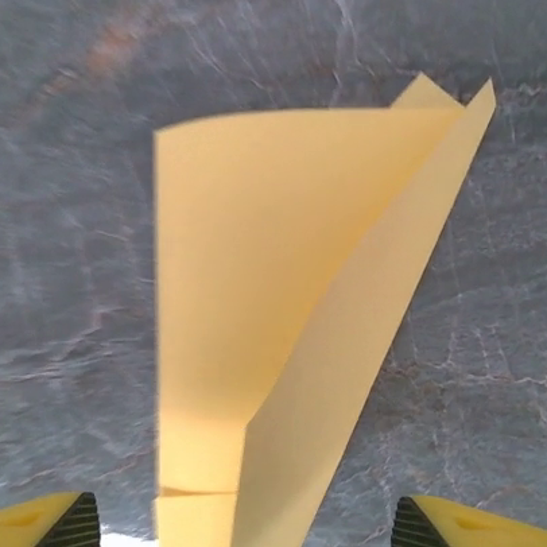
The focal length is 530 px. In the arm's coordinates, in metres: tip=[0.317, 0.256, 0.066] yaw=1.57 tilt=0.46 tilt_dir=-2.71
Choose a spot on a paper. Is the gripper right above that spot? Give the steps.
Paper: pixel (253, 270)
Spot straight below the gripper: (278, 452)
Offset right in the image ≈ -0.008 m
Offset up in the image ≈ 0.046 m
Image right, in the arm's axes = (cos(yaw), sin(yaw)) = (cos(1.57), sin(1.57)) = (0.001, 1.000)
Image up, in the arm's axes = (-sin(yaw), cos(yaw)) = (-1.000, 0.001)
Move = offset right × image right + offset up × image up = -0.008 × (0.001, 1.000) + 0.046 × (-1.000, 0.001) = (-0.046, -0.008) m
Goal = tip + move = (0.317, 0.256) + (-0.046, -0.008) = (0.271, 0.248) m
Distance to move = √((-0.046)² + (-0.008)²) = 0.047 m
Lined up (within 0.02 m)? 0.047 ≥ 0.02, so no
